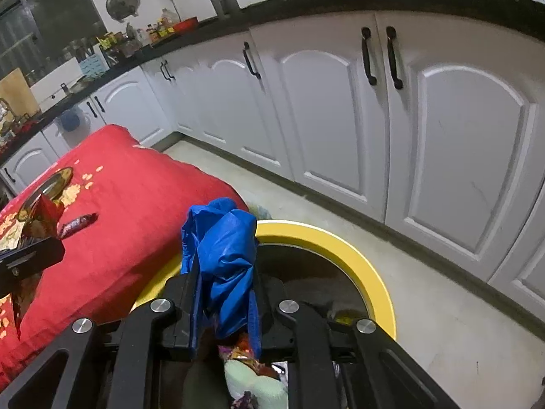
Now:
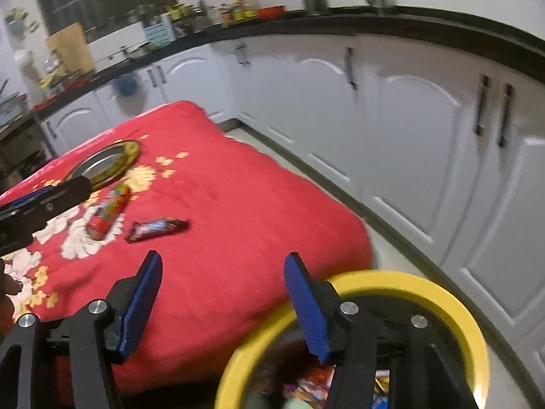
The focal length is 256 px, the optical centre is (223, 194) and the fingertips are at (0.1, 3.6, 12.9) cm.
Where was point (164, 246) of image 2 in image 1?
[80, 235]
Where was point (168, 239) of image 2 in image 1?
[84, 230]
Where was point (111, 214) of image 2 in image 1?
[51, 225]
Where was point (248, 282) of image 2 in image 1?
[128, 246]
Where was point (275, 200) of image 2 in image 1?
[155, 184]
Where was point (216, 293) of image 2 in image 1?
[107, 258]
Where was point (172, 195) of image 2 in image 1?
[89, 200]
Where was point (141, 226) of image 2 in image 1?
[66, 226]
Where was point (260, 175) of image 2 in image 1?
[149, 168]
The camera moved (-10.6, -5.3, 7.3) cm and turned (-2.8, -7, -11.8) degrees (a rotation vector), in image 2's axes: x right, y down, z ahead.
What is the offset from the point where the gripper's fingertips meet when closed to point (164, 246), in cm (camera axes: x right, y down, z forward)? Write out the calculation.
Same point in image 1: (80, 235)
Lens distortion: large, but it has little effect on this depth
Without the rotation = (80, 235) rotated by (2.8, 7, 11.8) degrees = (115, 195)
Parallax in y = 195 - 246 = -51 px
Pixels from centre = 195 - 194 = 1 px
Depth = (focal length × move down - pixels from centre × move ahead) / parallax = (256 × (-5.3) - 1 × 7.3) / (-51) = (-1356.8 - 7.3) / (-51) = -1364.1 / (-51) = 26.7 cm
Right of the camera ≈ -6.4 cm
Down from the camera ≈ 5.7 cm
From the fingertips = (right, down, depth) - fingertips = (-6.4, 5.7, 26.7) - (0.1, 3.6, 12.9) = (-6.5, 2.1, 13.8) cm
Between the fingers? no
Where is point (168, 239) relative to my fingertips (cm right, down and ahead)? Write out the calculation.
Same point in image 1: (84, 230)
Lens distortion: too large to triangulate
Depth by eye ≈ 28.6 cm
Right of the camera ≈ -6.3 cm
Down from the camera ≈ 5.2 cm
From the fingertips = (right, down, depth) - fingertips = (-6.3, 5.2, 28.6) - (0.1, 3.6, 12.9) = (-6.4, 1.6, 15.7) cm
Between the fingers? no
